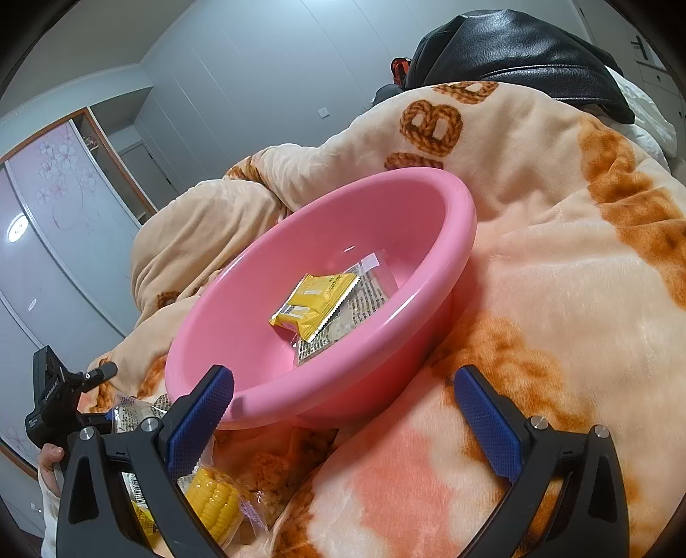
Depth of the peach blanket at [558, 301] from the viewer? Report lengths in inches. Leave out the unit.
3.6

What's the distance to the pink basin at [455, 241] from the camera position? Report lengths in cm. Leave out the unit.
12.1

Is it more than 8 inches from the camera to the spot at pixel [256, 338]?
Yes.

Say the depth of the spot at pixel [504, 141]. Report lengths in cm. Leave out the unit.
17.8

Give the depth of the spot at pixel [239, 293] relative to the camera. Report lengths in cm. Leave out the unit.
33.0

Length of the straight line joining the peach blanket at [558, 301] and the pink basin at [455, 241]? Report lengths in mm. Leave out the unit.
60

